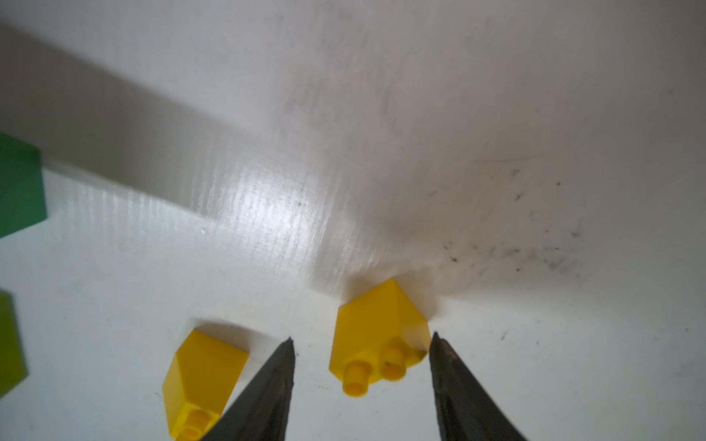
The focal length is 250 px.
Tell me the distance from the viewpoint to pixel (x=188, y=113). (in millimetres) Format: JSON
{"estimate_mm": 86}
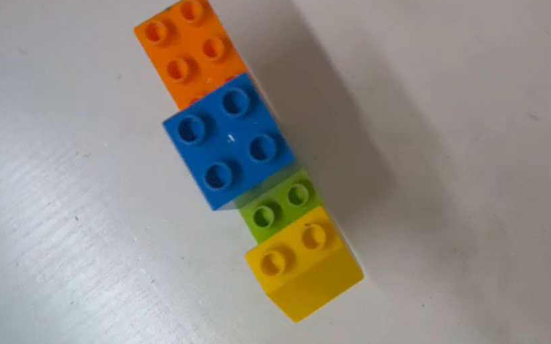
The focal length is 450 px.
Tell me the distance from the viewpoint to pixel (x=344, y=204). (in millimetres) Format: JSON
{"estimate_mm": 248}
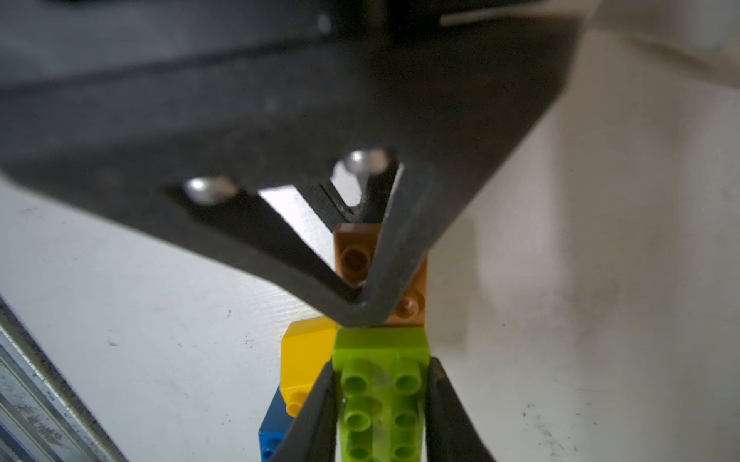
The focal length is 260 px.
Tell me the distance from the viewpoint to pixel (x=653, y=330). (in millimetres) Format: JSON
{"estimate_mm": 157}
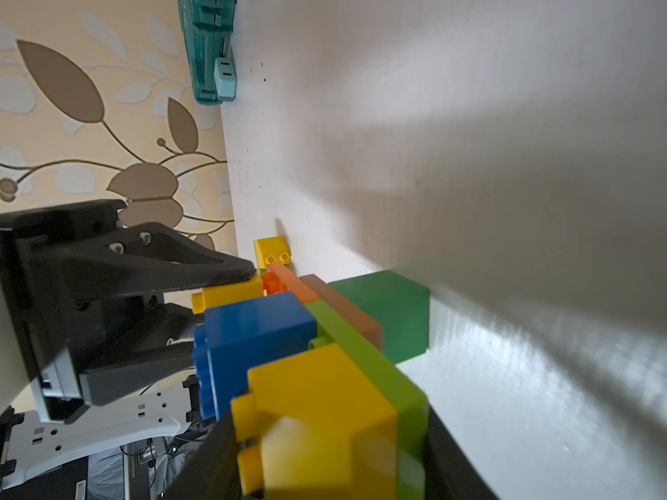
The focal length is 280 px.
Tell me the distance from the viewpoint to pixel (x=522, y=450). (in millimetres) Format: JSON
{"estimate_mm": 106}
